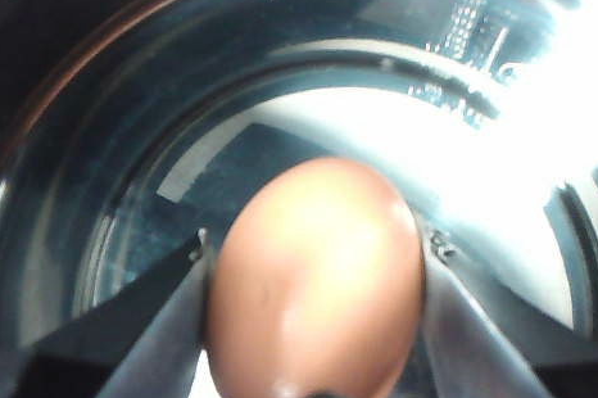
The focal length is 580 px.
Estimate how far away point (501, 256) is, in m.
0.160
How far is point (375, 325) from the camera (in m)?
0.099
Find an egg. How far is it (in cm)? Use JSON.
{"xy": [317, 289], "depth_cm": 9.8}
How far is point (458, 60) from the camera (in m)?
0.153
